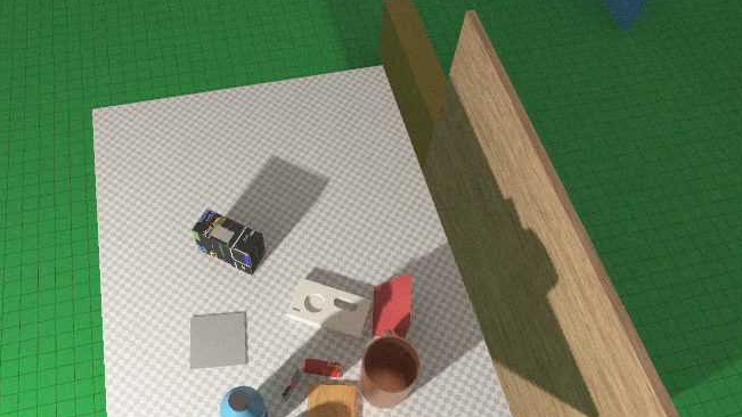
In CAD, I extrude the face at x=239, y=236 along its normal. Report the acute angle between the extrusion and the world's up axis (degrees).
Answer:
0
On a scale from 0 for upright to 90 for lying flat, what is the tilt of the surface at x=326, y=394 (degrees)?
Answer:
90
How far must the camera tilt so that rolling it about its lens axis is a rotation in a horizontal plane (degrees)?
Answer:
33
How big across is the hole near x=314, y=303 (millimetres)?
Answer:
40
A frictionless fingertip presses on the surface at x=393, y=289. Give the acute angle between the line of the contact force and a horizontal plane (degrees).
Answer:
39
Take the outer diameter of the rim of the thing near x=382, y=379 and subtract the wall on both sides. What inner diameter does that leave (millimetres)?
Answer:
90
